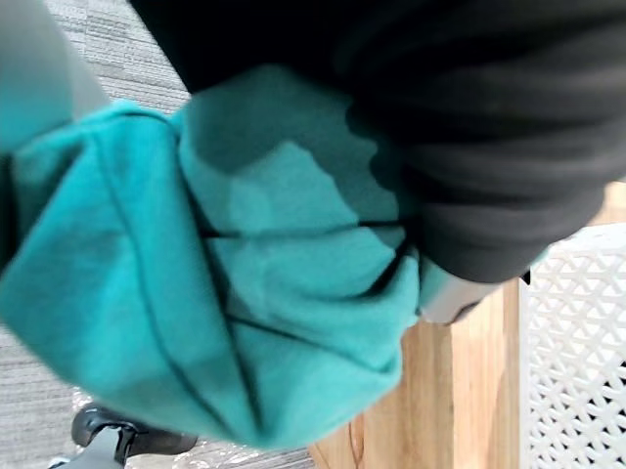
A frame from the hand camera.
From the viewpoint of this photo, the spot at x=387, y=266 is 7 cm away.
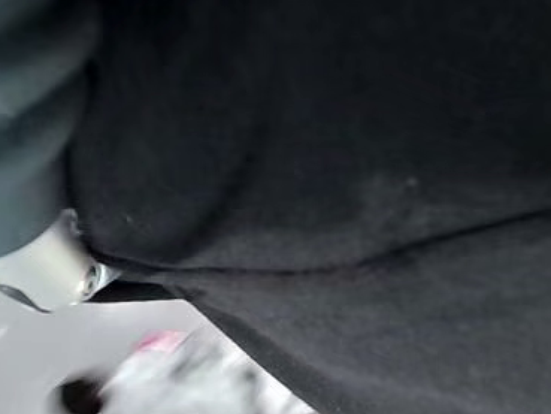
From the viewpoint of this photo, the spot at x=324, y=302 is 9 cm away.
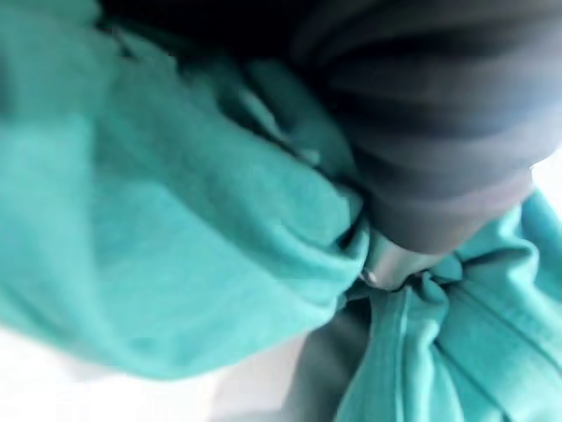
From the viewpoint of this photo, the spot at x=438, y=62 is 4 cm away.
